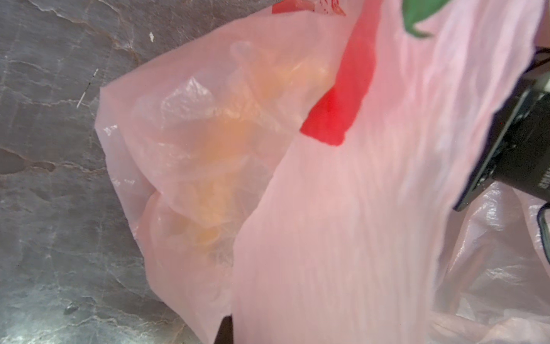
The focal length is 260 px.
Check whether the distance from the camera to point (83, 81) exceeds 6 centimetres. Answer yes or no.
yes
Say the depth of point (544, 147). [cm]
12.7 centimetres
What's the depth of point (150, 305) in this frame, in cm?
14.2 centimetres
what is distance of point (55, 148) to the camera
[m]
0.129 metres
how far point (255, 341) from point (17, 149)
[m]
0.149 metres
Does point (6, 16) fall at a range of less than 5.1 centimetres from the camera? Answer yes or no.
no
